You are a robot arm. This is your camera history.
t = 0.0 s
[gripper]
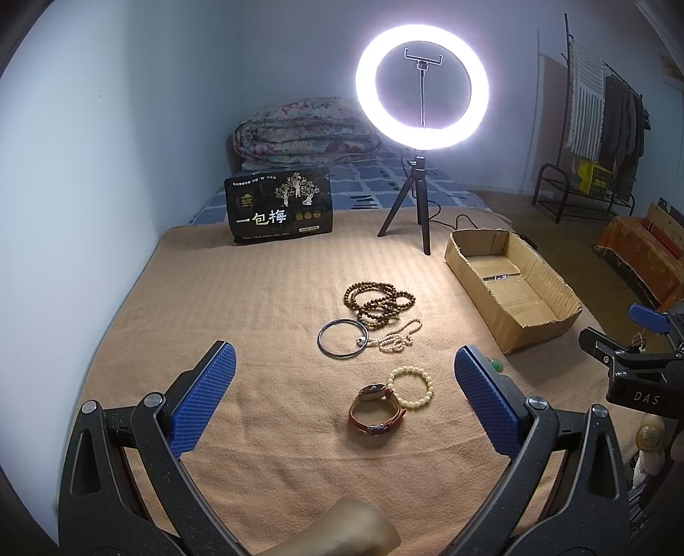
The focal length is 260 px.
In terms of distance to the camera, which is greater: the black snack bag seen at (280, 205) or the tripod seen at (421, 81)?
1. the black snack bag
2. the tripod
1
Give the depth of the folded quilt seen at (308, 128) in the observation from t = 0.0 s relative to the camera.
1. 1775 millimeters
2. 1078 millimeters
2
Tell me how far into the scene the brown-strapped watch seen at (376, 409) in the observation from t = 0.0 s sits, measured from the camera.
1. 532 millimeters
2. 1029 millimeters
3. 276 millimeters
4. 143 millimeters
3
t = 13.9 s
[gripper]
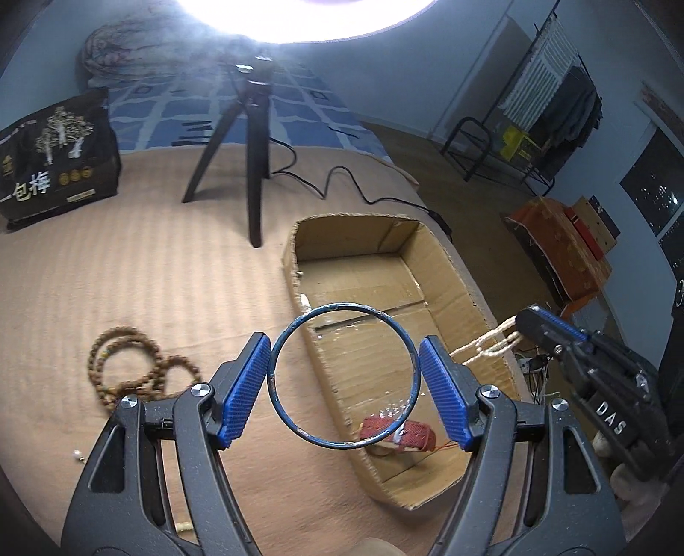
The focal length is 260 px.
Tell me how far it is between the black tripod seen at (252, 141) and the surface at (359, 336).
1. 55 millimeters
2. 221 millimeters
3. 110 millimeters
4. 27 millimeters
2
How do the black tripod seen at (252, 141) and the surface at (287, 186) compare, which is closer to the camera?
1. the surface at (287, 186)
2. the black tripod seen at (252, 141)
2
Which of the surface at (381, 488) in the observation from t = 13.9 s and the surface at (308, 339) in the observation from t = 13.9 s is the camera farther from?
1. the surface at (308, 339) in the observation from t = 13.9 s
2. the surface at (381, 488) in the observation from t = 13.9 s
1
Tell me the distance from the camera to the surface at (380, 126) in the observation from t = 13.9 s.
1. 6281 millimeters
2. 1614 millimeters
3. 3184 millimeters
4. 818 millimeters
2
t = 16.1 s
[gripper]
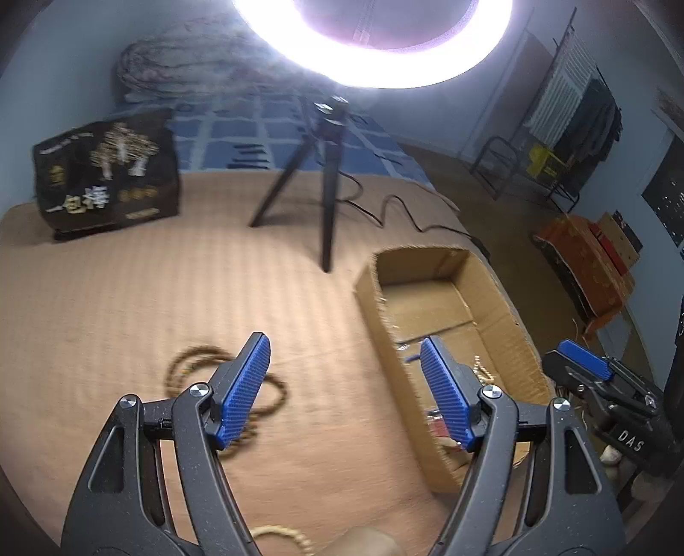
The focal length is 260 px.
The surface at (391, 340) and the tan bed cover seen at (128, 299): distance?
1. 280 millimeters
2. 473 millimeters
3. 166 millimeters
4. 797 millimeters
1
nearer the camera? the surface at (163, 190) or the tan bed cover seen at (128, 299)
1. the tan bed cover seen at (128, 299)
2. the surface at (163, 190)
1
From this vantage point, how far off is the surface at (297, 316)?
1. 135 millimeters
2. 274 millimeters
2
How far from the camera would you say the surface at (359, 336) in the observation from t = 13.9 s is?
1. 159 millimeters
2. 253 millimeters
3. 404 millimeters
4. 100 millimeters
2
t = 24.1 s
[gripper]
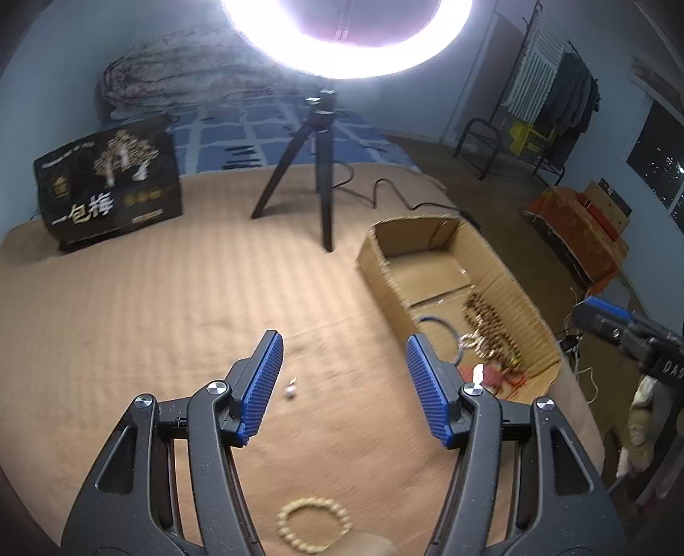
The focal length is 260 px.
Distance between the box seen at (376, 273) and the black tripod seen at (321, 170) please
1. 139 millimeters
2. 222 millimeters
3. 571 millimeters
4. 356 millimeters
1
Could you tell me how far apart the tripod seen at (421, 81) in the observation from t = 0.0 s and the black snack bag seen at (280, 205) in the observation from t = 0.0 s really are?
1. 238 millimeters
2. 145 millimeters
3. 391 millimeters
3
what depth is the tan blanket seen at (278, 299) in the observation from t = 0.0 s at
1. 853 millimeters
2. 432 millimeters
2
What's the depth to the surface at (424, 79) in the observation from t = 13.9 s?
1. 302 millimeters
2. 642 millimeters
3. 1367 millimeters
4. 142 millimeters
3
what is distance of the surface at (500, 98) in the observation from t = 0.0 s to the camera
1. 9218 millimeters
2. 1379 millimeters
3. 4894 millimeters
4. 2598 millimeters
2
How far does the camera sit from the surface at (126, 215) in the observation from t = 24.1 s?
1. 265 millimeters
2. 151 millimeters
1
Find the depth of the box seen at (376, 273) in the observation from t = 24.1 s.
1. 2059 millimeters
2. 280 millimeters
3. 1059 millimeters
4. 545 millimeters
2
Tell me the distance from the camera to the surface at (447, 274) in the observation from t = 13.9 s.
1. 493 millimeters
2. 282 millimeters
2
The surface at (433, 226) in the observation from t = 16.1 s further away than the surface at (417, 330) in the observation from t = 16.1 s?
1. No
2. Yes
2
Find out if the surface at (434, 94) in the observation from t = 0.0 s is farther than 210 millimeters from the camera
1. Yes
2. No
1
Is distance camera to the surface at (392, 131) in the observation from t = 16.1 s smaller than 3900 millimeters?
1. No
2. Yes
2
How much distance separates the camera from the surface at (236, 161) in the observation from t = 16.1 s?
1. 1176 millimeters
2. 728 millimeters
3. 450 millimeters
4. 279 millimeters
3
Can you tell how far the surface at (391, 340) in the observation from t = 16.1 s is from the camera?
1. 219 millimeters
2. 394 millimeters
1
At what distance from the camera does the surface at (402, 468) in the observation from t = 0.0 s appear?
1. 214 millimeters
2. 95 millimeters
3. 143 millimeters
1
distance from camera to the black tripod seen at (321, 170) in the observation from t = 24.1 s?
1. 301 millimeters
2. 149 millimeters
1
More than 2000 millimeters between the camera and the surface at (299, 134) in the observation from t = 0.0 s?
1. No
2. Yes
1
